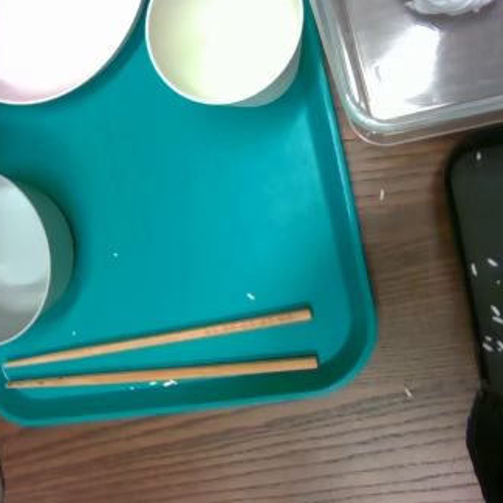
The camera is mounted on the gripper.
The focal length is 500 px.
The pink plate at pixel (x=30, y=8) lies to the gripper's left.
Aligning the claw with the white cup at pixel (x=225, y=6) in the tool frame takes 0.2 centimeters left and 6.5 centimeters up.
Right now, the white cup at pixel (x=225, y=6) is 20.2 centimeters from the gripper tips.
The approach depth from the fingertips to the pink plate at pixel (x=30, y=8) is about 31.2 centimeters.
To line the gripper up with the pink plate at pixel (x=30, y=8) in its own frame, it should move 14.1 centimeters left and 6.2 centimeters up.
